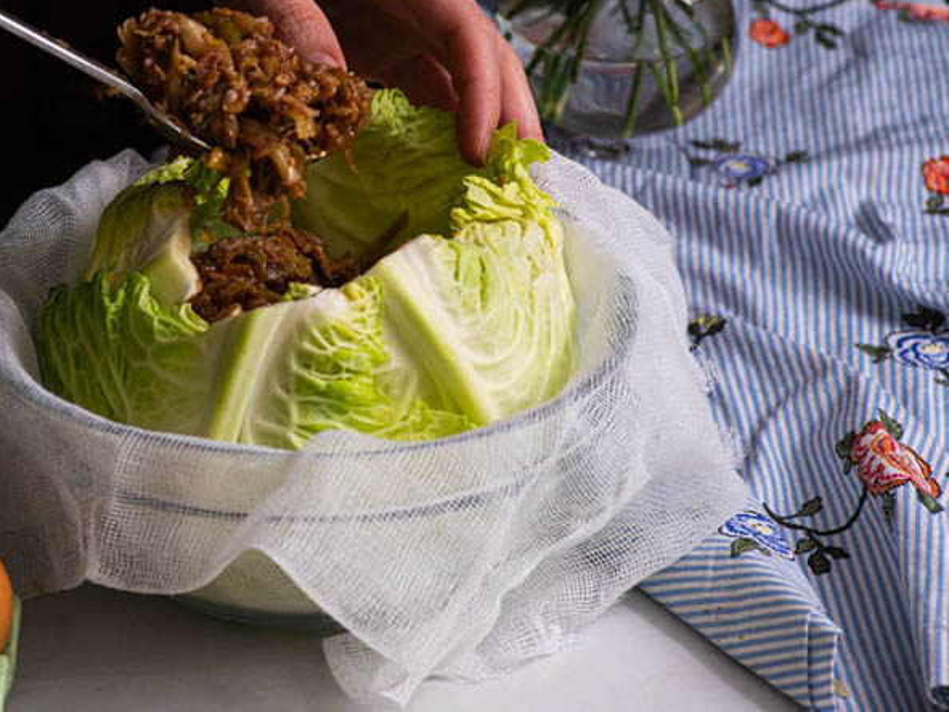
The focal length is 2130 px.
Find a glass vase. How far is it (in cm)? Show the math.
Position in the image: (617, 49)
Edges: (498, 26), (729, 71)
Size in the image = √((729 - 498)² + (71 - 26)²) = 235 px
Actual size ≈ 11.5 cm
Depth = focal length · actual size / size in the image = 2130 · 11.5 / 235 = 104.2 cm
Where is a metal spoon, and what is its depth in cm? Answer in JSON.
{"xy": [92, 73], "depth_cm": 75.3}
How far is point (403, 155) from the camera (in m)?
0.854
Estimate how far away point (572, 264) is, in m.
0.803
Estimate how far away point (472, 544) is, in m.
0.700
